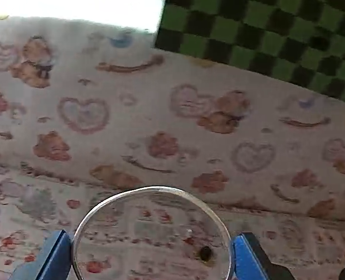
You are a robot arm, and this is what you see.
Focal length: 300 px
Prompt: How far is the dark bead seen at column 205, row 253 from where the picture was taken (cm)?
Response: The dark bead seen at column 205, row 253 sits about 21.6 centimetres away.

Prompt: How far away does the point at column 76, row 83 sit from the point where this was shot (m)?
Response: About 0.182 metres from the camera.

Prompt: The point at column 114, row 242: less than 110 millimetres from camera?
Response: no

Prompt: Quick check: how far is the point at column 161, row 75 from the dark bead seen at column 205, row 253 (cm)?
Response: My estimate is 13.5 centimetres.

